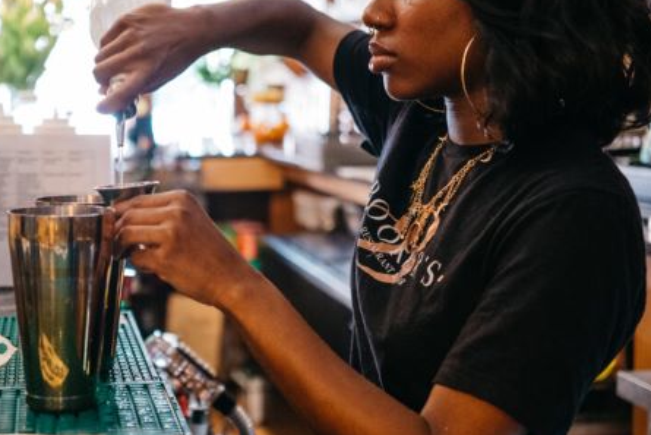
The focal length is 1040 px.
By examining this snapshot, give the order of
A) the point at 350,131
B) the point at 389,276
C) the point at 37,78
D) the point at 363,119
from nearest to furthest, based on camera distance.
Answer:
the point at 389,276 → the point at 363,119 → the point at 37,78 → the point at 350,131

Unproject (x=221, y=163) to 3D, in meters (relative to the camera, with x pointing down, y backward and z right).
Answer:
(-0.27, -5.16, -0.52)

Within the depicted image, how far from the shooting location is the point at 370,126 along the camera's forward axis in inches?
62.7

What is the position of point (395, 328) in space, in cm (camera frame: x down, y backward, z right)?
(13, -121, 8)

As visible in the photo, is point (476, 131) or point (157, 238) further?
point (476, 131)

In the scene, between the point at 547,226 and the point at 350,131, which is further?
the point at 350,131

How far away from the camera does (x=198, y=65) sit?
6.01m

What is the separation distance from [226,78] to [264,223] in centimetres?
120

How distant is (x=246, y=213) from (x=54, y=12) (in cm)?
251

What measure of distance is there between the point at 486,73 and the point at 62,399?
0.57 metres

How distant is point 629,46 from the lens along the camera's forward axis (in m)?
1.18

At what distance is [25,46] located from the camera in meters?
2.98

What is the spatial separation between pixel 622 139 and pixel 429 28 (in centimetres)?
199

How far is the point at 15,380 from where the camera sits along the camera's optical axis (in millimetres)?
1118

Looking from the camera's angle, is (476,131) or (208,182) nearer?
(476,131)

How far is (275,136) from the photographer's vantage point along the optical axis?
5.53m

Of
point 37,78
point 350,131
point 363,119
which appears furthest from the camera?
point 350,131

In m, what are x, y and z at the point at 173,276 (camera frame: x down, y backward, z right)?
(0.06, -1.01, -0.15)

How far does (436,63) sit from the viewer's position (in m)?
1.20

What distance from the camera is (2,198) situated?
71.1 inches

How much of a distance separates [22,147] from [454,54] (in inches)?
36.8

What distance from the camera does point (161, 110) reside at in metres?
6.96

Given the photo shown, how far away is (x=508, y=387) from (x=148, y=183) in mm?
418
